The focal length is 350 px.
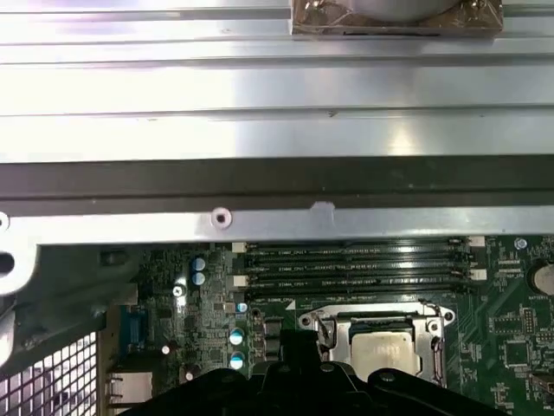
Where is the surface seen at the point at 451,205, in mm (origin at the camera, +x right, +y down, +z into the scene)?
(40, -1, 78)

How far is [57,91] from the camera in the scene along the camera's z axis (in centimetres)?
25.1

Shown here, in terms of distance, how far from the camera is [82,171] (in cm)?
7.6

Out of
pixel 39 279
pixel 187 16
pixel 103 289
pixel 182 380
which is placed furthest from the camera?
pixel 187 16

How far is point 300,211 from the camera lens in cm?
7.7

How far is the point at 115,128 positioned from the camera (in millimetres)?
256

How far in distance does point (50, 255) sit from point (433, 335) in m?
0.214

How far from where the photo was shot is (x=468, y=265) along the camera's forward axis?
216mm

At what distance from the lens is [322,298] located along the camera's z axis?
22.3 cm

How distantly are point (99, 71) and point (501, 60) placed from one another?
30.6cm

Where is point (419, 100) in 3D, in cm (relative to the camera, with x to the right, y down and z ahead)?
(11.1, -8.5, 26.2)

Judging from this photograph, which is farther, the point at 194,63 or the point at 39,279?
the point at 194,63

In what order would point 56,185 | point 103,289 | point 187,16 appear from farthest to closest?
1. point 187,16
2. point 103,289
3. point 56,185

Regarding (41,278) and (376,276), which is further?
(376,276)

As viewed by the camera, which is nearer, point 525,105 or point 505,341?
point 505,341

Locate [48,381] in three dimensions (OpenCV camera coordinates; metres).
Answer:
(-0.095, 0.072, 0.143)

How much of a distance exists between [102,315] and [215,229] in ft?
0.480

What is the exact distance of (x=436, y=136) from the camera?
0.862 ft

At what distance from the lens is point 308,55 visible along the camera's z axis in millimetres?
260

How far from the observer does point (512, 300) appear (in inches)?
8.89

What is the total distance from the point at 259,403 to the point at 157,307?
0.480ft

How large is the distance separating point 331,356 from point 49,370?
14.8 cm

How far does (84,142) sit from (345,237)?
0.799 ft
